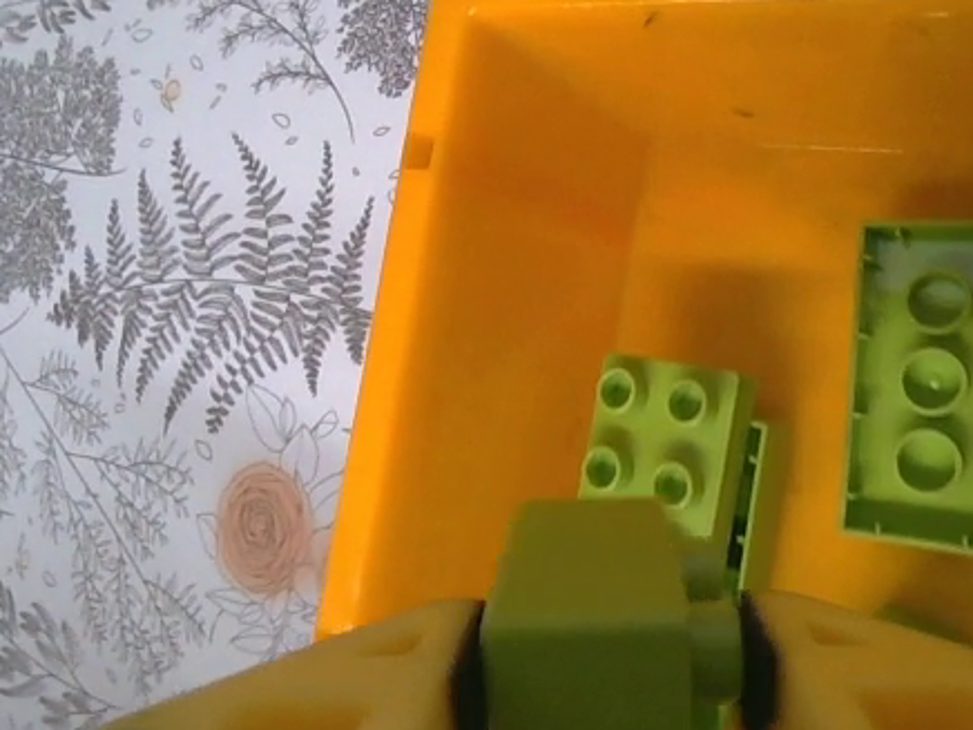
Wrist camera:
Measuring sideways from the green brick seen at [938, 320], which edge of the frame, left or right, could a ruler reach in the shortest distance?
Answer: right
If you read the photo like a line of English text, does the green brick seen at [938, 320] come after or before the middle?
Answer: after
